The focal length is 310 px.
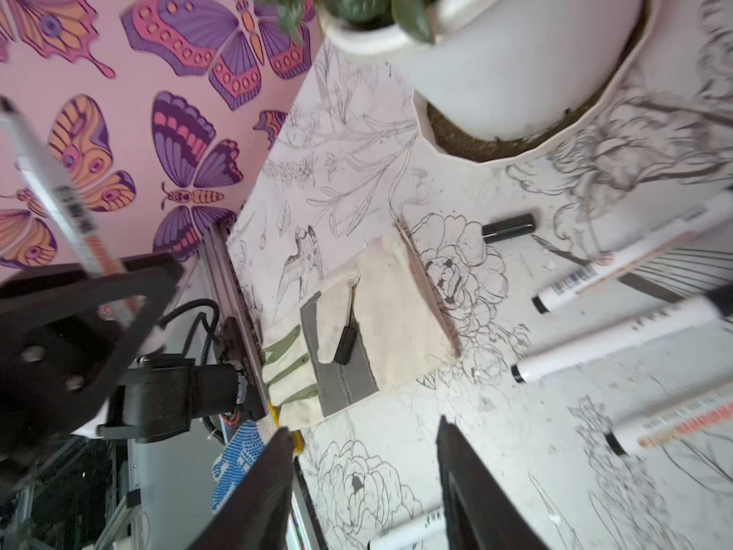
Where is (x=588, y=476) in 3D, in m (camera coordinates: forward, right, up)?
(0.187, 0.131, -0.112)

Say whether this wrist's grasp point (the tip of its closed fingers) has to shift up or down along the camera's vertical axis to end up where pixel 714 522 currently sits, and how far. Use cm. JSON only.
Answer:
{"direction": "down", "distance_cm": 6.3}

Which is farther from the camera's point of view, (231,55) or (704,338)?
(231,55)

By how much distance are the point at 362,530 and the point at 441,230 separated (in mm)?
266

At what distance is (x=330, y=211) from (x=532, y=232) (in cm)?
22.6

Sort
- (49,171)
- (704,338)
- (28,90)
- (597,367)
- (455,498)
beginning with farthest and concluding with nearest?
(28,90) → (597,367) → (704,338) → (49,171) → (455,498)

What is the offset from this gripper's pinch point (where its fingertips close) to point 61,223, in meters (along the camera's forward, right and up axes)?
(0.038, -0.131, 0.069)

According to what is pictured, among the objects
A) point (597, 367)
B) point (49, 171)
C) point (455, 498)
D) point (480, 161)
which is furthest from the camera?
point (480, 161)

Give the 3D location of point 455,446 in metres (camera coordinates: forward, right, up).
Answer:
(0.083, 0.024, -0.042)

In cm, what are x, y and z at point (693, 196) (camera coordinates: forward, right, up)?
(17.0, 17.9, 4.0)

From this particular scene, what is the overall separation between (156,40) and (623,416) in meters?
0.600

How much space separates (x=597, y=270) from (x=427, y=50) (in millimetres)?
150

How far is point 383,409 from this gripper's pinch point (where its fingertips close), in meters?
0.206

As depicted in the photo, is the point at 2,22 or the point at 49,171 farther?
the point at 2,22

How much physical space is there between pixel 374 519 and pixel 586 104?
0.348 m

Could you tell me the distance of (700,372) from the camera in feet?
0.532

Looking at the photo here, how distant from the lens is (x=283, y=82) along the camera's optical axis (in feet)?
1.662

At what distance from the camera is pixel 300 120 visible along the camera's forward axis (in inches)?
17.31

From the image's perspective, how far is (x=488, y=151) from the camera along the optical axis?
0.799ft

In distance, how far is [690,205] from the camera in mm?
170

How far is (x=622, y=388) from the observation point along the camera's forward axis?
0.181m

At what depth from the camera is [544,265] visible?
0.214 m

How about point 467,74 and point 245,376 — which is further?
point 245,376

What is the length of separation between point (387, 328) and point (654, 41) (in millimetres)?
260

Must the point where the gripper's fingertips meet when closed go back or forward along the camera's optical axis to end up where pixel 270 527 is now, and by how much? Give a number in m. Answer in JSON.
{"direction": "back", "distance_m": 0.020}

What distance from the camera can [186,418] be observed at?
1.198 feet

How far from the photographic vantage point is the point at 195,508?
1.625 feet
